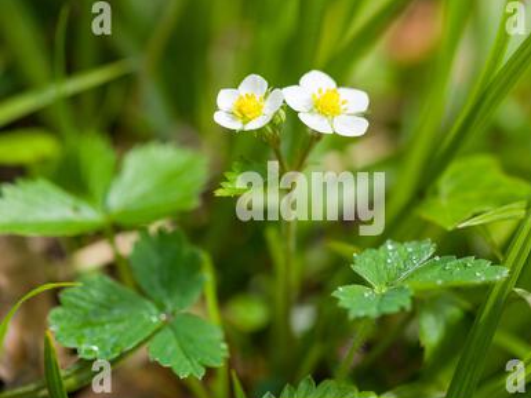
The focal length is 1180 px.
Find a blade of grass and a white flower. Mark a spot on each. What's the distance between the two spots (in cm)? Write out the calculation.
Blade of grass: at (505, 288), depth ≈ 23.5 cm
White flower: at (328, 105), depth ≈ 24.4 cm
Difference across the image ≈ 5.1 cm
Depth difference = 24.4 − 23.5 = 0.9 cm
Straight-line distance = √(difference across the image² + depth difference²) = √(5.1² + 0.9²) = 5.2 cm
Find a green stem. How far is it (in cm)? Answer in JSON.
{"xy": [218, 321], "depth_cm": 27.4}
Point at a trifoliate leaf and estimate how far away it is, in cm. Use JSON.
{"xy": [323, 397], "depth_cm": 23.8}
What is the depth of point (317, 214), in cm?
31.7
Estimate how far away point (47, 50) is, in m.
0.36
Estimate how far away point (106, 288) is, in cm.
26.1
